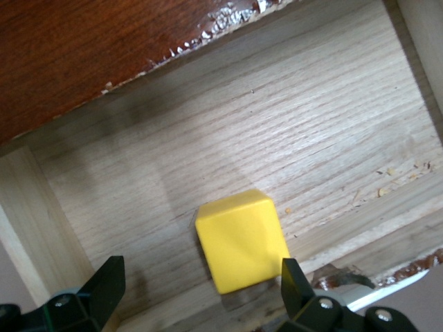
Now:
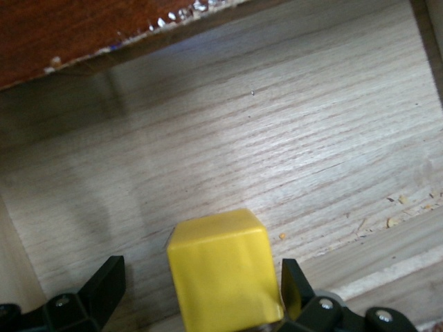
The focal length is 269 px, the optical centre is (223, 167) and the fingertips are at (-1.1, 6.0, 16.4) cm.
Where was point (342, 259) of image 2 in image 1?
[340, 225]
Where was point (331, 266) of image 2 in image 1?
[330, 231]
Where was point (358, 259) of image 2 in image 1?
[352, 223]
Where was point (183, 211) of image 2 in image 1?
[202, 195]
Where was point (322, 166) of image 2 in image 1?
[317, 148]
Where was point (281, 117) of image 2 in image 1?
[278, 110]
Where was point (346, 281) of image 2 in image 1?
[342, 241]
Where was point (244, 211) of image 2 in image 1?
[254, 191]
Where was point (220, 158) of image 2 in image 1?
[229, 148]
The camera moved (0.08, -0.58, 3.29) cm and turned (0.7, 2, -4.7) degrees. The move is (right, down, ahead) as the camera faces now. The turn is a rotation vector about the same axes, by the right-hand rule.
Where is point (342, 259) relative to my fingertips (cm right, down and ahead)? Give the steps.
In image 1: (340, 225)
Lens distortion: small
Without the rotation = (340, 225) rotated by (-0.7, -2, 4.7) degrees = (324, 237)
Parallax in y = 237 - 259 = -22 px
Pixels from centre = 237 - 167 = 70 px
Depth = (focal length * move down - pixels from centre * move ahead) / parallax = (269 * (-0.58) - 70 * 3.29) / (-22) = (-156.02 - 230.3) / (-22) = -386.32 / (-22) = 17.6 cm
Right of the camera: about 7.9 cm
Down from the camera: about 6.1 cm
From the fingertips = (right, down, depth) - fingertips = (7.9, 6.1, 17.6) - (-1.1, 6.0, 16.4) = (9.0, 0.1, 1.2) cm
Between the fingers? no
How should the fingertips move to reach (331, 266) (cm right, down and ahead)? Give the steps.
In image 1: (330, 231)
Lens distortion: small
Without the rotation = (330, 231) rotated by (-0.7, -2, 4.7) degrees = (314, 242)
Parallax in y = 242 - 266 = -24 px
Pixels from centre = 242 - 167 = 75 px
Depth = (focal length * move down - pixels from centre * move ahead) / parallax = (269 * (-0.58) - 75 * 3.29) / (-24) = (-156.02 - 246.75) / (-24) = -402.77 / (-24) = 16.8 cm
Right of the camera = (x - centre x) * depth / focal length = (331 - 223) * 16.8 / 269 = 6.7 cm
Down from the camera = (y - centre y) * depth / focal length = (266 - 167) * 16.8 / 269 = 6.2 cm
From the fingertips = (right, down, depth) - fingertips = (6.7, 6.2, 16.8) - (-1.1, 6.0, 16.4) = (7.8, 0.2, 0.4) cm
Between the fingers? no
